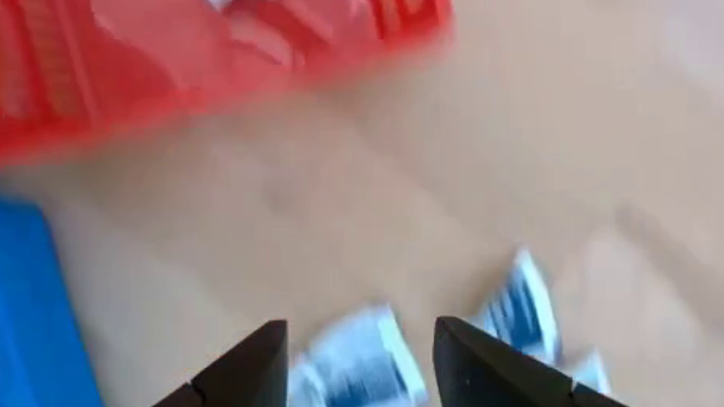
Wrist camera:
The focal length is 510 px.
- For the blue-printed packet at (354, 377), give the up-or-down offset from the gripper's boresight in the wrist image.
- 0.072 m down
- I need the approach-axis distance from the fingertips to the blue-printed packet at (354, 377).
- approx. 0.090 m
